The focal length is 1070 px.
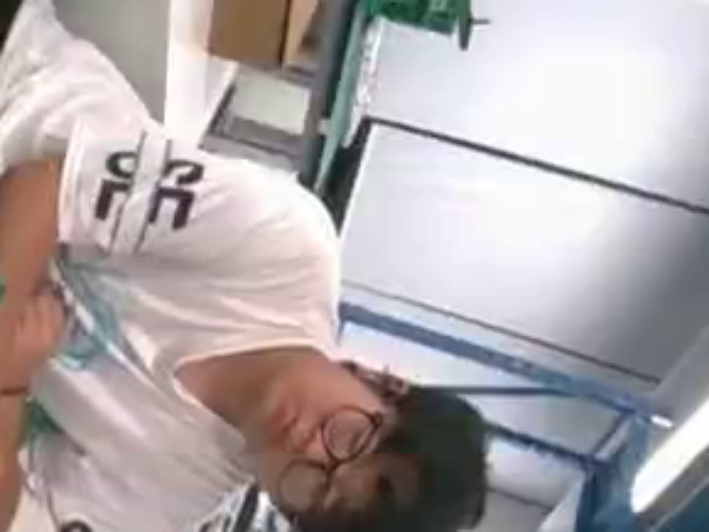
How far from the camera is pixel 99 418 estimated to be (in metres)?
1.191

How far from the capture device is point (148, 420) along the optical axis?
1196mm

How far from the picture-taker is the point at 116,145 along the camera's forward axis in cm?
112.8

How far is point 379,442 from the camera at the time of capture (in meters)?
1.081

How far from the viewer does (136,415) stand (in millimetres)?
1196

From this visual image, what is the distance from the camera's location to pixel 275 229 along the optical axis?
1.143 meters

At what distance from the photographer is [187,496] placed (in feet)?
4.017

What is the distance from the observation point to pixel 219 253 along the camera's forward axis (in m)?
1.127
